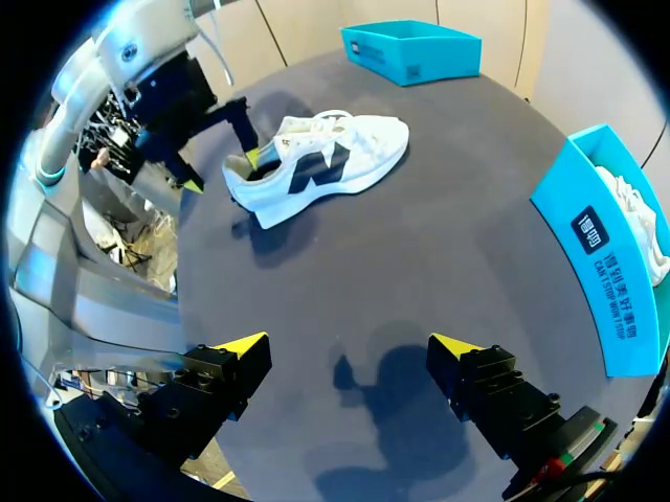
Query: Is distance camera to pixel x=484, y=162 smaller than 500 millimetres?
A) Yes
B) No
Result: A
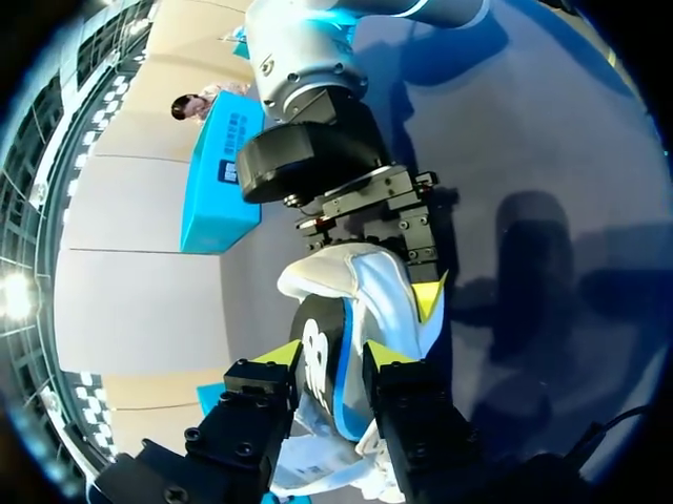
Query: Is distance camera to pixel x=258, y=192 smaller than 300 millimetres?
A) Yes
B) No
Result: A
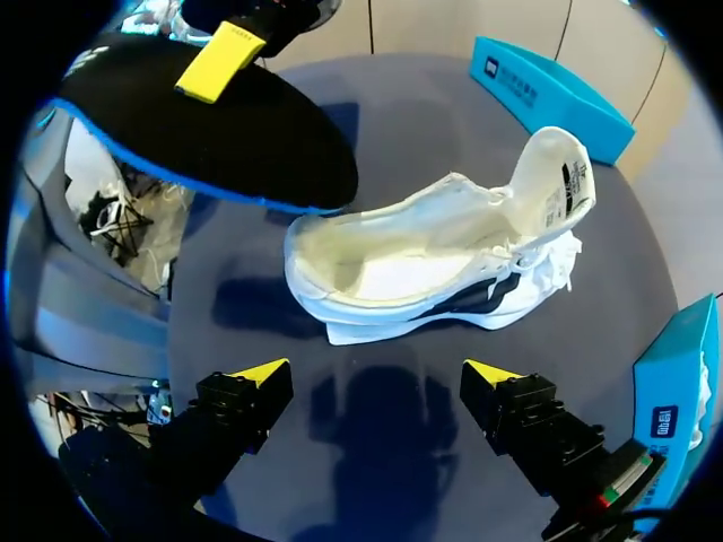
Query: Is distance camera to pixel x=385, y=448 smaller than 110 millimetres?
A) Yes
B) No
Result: B
